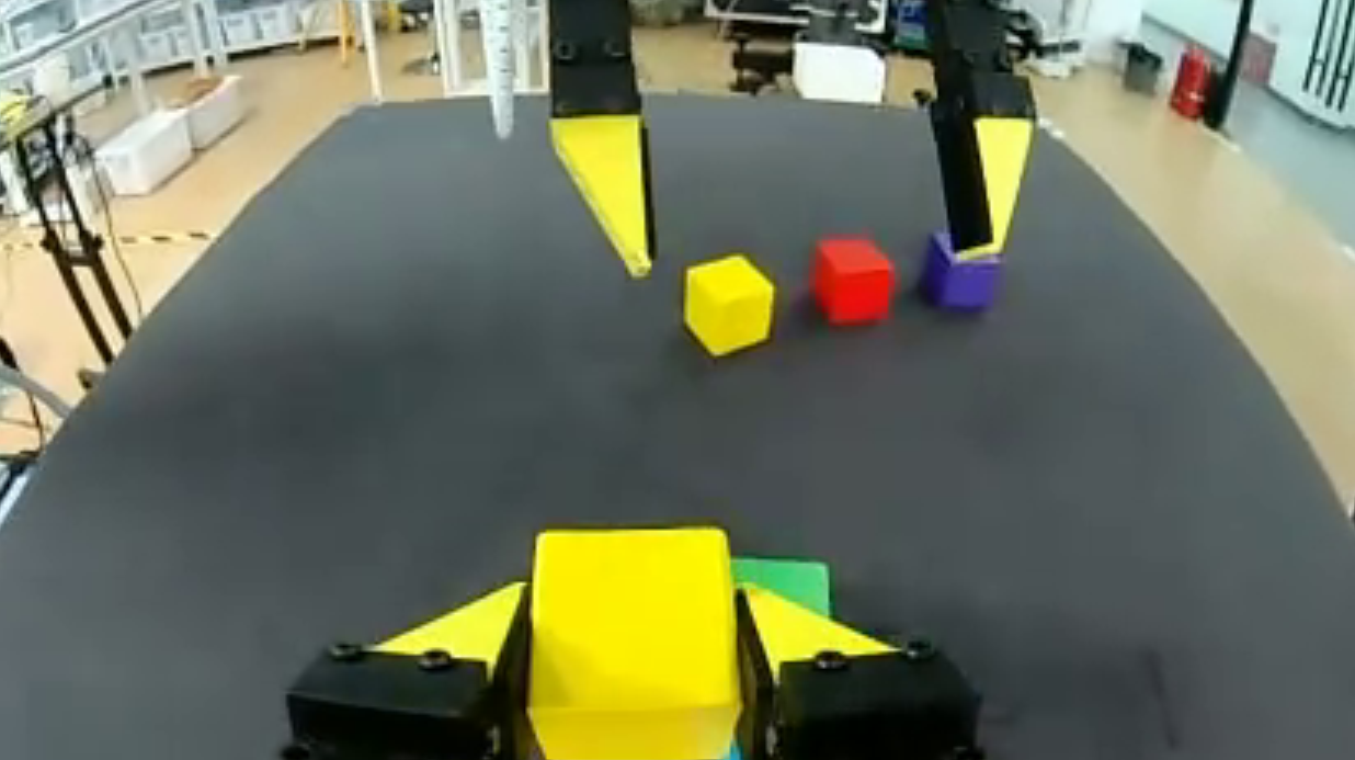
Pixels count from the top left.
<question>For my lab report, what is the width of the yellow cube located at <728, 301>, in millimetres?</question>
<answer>39 millimetres</answer>
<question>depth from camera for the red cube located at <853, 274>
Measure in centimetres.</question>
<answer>32.5 centimetres</answer>
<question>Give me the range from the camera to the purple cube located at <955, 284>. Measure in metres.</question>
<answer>0.343 metres</answer>
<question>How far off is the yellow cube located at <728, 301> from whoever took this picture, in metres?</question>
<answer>0.307 metres</answer>
